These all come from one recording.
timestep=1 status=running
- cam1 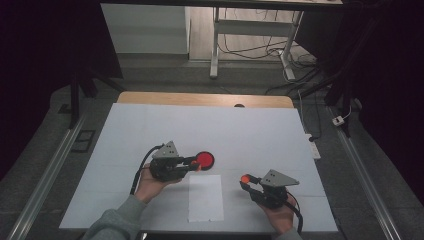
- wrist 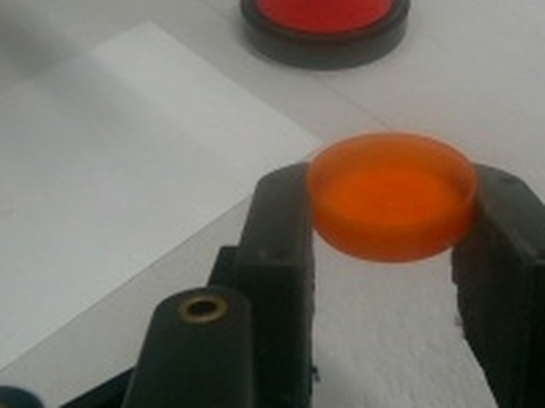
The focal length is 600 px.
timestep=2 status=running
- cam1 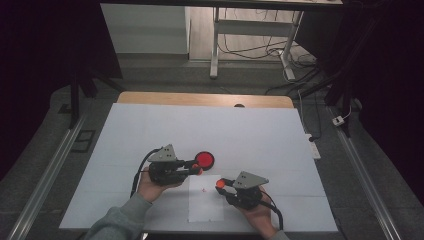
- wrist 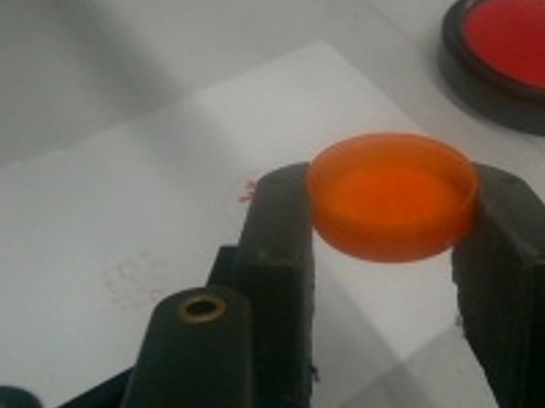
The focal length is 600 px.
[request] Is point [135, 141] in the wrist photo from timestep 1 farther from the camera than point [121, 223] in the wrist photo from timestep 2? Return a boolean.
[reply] true
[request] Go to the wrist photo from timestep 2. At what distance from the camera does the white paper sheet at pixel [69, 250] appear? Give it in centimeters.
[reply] approx. 15 cm
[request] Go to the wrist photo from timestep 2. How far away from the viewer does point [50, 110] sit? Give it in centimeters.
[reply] approx. 19 cm
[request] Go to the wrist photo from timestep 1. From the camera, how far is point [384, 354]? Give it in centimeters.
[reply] approx. 15 cm
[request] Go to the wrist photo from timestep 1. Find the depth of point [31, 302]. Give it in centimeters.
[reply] approx. 17 cm
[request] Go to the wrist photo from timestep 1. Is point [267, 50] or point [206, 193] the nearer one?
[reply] point [206, 193]
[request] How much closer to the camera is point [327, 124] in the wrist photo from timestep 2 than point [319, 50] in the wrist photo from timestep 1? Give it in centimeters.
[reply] 4 cm
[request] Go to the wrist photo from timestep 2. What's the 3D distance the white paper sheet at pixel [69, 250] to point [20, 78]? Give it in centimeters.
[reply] approx. 7 cm
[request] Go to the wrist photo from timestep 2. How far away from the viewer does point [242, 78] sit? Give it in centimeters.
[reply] approx. 19 cm
